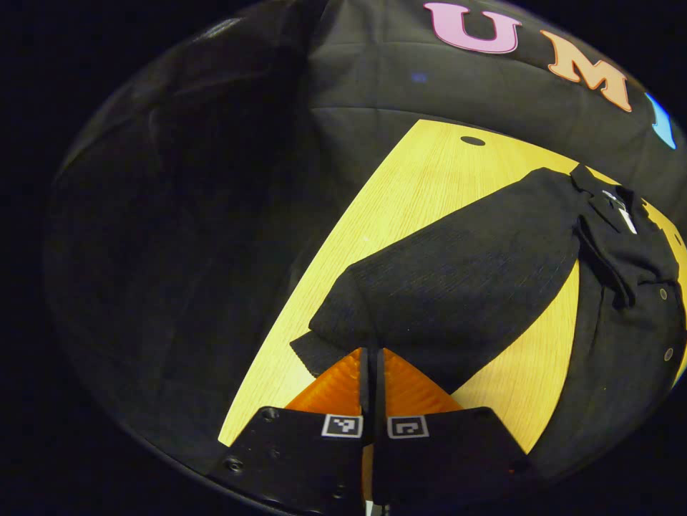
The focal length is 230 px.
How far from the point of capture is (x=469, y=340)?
0.123 meters

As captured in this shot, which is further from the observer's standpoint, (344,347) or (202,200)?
(202,200)

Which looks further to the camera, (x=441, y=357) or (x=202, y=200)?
(x=202, y=200)

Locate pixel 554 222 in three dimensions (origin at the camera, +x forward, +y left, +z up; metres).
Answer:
(0.174, -0.242, 0.049)

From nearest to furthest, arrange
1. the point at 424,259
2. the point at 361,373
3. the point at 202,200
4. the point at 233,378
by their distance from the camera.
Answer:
the point at 361,373 → the point at 424,259 → the point at 202,200 → the point at 233,378

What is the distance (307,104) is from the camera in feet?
2.105

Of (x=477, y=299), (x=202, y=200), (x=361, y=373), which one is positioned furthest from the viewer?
(x=202, y=200)

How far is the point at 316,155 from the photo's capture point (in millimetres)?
802

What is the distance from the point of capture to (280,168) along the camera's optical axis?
0.628 m

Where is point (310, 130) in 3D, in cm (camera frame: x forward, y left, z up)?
(73.1, 14.3, 54.2)

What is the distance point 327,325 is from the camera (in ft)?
0.486

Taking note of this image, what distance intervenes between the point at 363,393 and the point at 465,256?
5.66 inches

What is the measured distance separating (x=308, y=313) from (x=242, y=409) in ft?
0.319

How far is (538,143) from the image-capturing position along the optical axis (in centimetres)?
41.0

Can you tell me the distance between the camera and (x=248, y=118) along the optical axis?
415 millimetres

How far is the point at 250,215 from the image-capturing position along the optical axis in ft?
1.796

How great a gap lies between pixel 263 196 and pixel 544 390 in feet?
2.246

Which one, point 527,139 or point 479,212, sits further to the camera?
point 527,139

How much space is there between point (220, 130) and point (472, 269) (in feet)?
1.721

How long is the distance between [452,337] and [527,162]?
40.0cm

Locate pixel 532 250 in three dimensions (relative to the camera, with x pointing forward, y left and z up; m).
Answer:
(0.158, -0.174, 0.009)

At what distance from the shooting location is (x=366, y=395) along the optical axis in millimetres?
79

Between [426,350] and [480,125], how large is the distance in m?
0.736
